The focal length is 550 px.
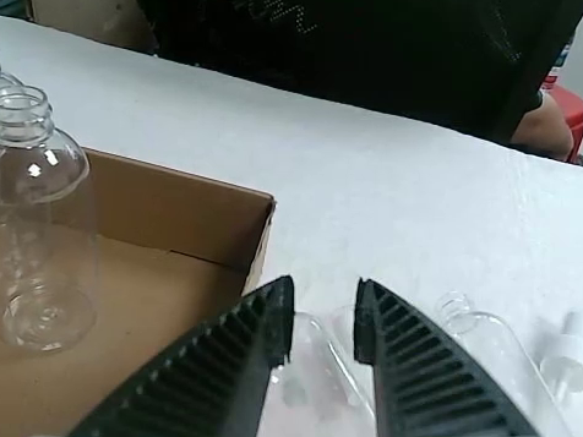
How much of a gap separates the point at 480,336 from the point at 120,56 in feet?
1.171

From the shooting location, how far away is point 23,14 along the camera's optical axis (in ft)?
4.028

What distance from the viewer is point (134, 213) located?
28.5 centimetres

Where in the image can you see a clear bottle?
[499,349]

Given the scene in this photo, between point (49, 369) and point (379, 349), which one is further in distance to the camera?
point (49, 369)

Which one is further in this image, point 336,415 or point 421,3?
point 421,3

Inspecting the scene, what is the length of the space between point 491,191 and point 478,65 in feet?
0.744

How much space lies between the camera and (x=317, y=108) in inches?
17.91

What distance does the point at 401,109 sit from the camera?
63.3cm

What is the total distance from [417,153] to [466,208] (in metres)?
0.067

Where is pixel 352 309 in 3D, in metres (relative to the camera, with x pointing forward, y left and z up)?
(0.294, -0.032, -0.048)

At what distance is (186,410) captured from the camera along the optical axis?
91 mm

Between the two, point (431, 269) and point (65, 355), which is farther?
point (431, 269)

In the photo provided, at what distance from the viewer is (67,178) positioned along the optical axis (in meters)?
0.214

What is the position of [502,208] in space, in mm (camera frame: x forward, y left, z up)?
(389, -152, 7)

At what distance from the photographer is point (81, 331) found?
0.834 feet

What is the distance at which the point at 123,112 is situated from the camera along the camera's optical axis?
0.402 m

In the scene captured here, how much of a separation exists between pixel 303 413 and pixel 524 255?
193mm
